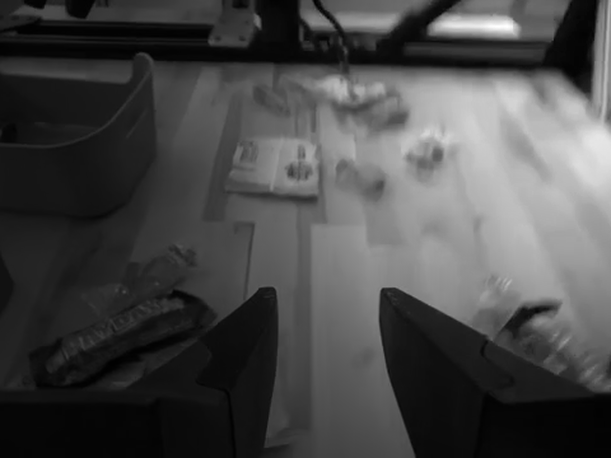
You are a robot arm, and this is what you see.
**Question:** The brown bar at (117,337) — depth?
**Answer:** I'd say 22.4cm.

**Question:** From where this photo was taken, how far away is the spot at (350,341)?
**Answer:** 25.6cm, roughly.

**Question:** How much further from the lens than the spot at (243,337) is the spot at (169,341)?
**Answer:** 16.3cm.

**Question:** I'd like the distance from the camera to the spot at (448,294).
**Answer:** Somewhere near 28.5cm.

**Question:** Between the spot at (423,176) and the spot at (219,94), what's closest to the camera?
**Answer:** Going with the spot at (423,176).

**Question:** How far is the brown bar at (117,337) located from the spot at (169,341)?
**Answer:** About 2.9cm apart.

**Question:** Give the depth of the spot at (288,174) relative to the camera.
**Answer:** Roughly 35.6cm.

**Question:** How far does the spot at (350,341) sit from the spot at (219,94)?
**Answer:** ~32.2cm

